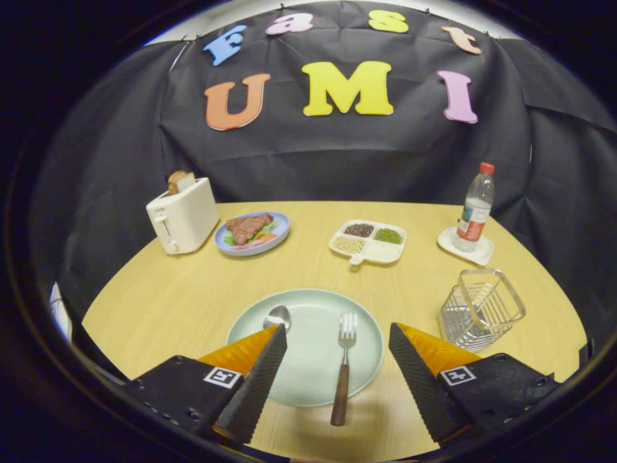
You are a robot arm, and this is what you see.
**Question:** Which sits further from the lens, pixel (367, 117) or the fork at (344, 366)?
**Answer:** pixel (367, 117)

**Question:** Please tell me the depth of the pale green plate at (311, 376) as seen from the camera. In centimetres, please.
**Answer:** around 18.5 cm

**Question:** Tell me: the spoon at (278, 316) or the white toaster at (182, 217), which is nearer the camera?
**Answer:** the spoon

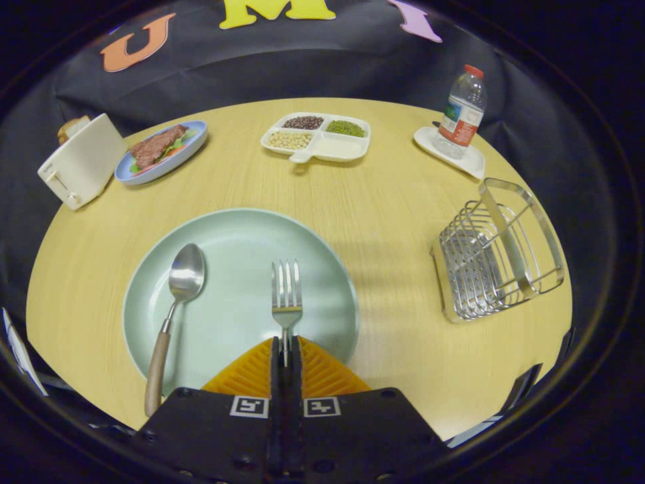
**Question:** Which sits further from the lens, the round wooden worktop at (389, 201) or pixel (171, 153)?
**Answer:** pixel (171, 153)

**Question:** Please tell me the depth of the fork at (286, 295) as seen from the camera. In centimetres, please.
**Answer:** around 16.4 cm

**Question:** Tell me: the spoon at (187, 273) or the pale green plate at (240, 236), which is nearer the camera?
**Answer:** the spoon

